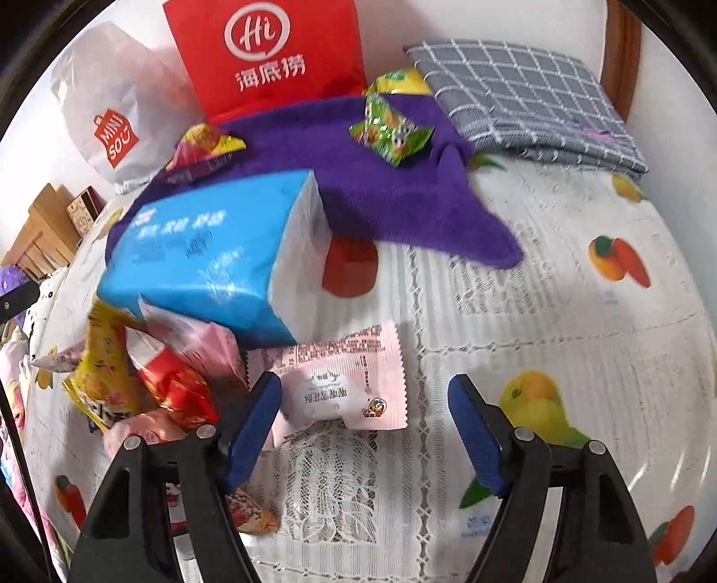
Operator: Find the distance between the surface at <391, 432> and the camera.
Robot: Looks like 12.1 centimeters.
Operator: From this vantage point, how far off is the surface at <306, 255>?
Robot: I'd estimate 14.2 centimeters.
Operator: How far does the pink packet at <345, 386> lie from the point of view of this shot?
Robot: Close to 11.9 centimeters.
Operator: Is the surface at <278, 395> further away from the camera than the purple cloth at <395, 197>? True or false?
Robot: false
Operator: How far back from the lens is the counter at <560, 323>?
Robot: About 13.6 centimeters from the camera.
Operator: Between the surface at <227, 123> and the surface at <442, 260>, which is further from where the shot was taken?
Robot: Probably the surface at <227, 123>.
